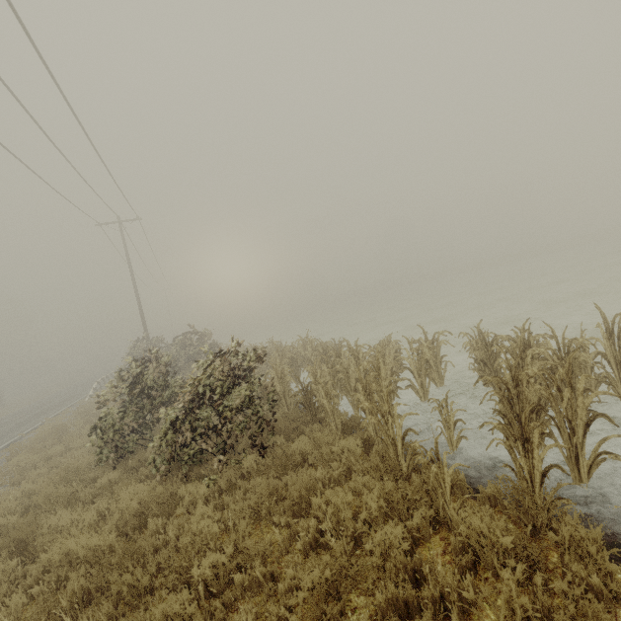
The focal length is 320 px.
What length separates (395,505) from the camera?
422cm

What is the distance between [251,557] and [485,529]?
292 centimetres

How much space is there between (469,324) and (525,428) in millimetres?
14636

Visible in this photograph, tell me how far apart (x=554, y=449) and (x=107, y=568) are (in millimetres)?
7172

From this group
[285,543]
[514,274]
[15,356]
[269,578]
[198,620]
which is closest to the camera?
[198,620]

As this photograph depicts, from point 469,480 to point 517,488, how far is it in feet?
4.56

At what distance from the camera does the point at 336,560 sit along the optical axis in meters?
3.72

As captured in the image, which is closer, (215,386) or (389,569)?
(389,569)

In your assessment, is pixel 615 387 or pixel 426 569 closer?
pixel 426 569

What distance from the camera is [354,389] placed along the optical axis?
8379 millimetres

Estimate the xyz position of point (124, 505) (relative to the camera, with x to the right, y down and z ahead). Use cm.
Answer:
(-336, 355, 573)

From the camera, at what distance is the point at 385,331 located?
71.3 ft

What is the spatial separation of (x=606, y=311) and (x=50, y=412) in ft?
106

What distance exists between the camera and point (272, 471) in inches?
235

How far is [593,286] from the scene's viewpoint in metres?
18.2

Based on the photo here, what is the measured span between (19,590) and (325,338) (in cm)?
2233

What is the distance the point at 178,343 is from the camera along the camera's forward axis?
1896 cm

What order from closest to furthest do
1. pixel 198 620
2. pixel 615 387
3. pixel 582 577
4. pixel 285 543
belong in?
pixel 582 577 → pixel 198 620 → pixel 285 543 → pixel 615 387

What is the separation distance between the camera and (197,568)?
14.0ft

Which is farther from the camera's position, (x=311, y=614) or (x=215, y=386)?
(x=215, y=386)

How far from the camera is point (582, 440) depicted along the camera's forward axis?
420 centimetres

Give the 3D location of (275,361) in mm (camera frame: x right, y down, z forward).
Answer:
(-1241, 1880, 11440)
